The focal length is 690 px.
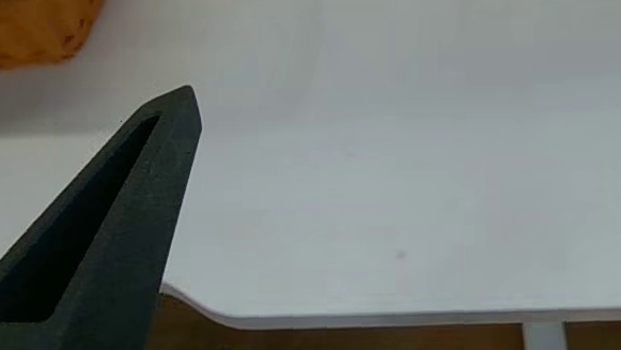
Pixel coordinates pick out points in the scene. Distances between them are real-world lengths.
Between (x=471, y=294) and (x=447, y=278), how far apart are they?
1.6 centimetres

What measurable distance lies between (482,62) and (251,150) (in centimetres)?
16.6

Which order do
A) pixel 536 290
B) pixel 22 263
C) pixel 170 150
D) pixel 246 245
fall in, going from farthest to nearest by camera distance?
pixel 246 245, pixel 536 290, pixel 170 150, pixel 22 263

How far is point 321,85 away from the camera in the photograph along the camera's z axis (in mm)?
466

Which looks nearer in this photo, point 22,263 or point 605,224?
point 22,263

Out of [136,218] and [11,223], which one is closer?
[136,218]

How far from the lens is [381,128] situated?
0.436 metres

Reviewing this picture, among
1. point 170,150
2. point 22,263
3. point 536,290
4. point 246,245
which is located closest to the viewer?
point 22,263

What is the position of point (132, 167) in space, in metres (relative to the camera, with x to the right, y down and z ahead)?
(-0.026, -0.001, 0.109)

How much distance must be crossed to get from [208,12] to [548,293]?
32.4cm

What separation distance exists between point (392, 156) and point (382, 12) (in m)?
0.134

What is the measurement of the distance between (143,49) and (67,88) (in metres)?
0.058

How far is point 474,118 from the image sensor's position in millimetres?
430

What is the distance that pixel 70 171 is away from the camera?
45.2cm

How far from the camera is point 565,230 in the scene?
0.374m

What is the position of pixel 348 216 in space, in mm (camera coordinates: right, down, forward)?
(24, 24, 401)

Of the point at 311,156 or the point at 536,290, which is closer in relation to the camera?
the point at 536,290

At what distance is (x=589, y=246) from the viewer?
36.6cm

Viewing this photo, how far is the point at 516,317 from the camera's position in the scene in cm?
35.6

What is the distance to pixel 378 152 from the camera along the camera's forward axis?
16.73 inches

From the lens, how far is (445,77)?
1.492ft

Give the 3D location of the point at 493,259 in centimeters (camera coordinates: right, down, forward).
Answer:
(10.0, 4.6, 37.1)

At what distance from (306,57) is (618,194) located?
0.227 metres
